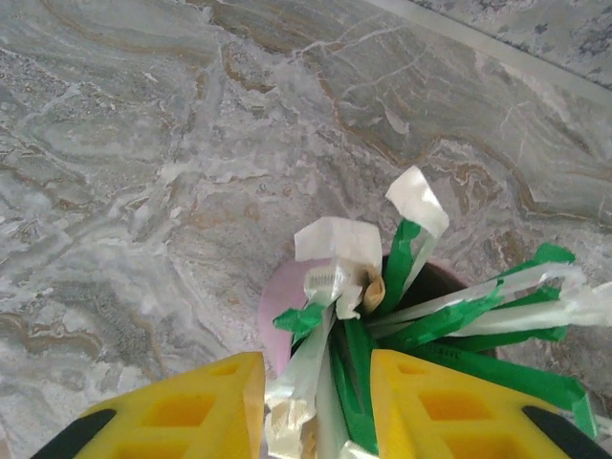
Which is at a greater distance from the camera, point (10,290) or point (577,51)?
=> Point (577,51).
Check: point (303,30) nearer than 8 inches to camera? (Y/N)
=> N
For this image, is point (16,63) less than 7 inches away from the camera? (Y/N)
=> N
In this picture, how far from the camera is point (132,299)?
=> It's roughly 11.5 inches from the lens.
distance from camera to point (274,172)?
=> That's 12.6 inches.
